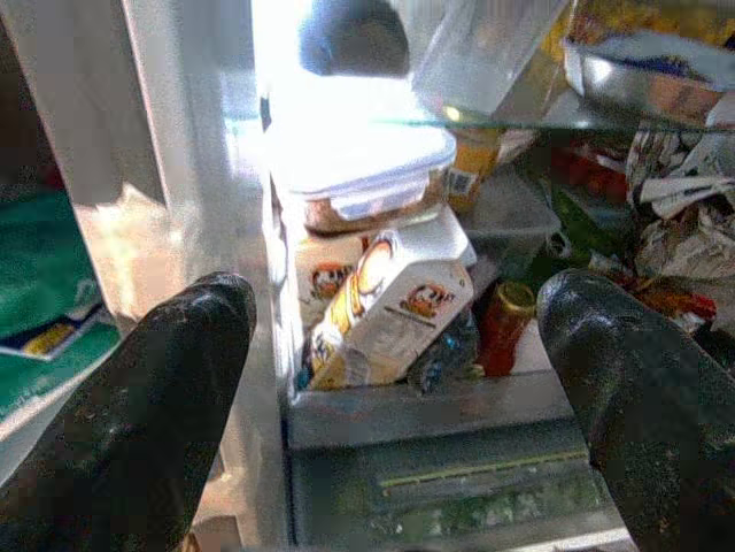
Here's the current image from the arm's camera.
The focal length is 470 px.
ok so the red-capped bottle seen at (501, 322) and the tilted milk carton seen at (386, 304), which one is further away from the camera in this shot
the red-capped bottle
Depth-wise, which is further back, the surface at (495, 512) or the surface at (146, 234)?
the surface at (495, 512)
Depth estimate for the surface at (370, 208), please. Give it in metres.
0.336m
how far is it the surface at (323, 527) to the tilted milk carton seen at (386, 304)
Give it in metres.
0.227m
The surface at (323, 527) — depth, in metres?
0.432m
